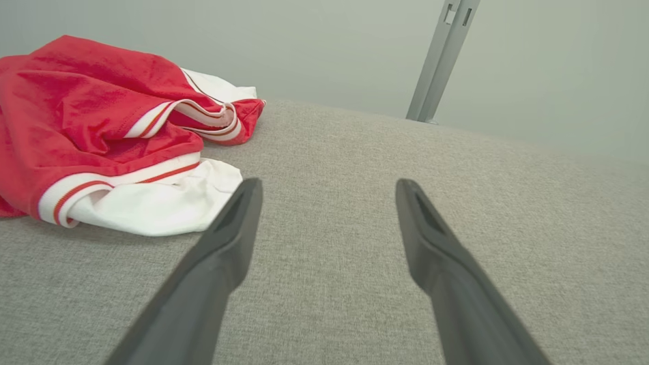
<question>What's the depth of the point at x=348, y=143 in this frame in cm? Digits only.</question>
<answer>36.3</answer>
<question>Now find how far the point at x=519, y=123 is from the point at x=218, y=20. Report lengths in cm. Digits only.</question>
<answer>75.7</answer>
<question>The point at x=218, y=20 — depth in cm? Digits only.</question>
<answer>68.2</answer>
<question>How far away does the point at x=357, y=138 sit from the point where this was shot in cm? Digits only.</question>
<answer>38.0</answer>
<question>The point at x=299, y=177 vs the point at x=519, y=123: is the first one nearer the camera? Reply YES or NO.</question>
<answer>YES</answer>
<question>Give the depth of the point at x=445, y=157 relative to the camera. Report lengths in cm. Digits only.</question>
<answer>37.7</answer>
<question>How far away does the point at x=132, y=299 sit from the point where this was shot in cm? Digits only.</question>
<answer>18.6</answer>
